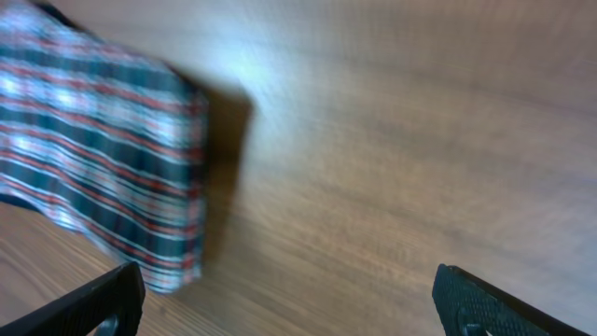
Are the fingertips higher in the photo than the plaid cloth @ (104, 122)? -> No.
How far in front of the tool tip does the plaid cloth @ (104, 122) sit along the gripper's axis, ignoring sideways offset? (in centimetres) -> 22 centimetres.
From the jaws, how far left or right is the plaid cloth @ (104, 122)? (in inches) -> Left 8 inches.
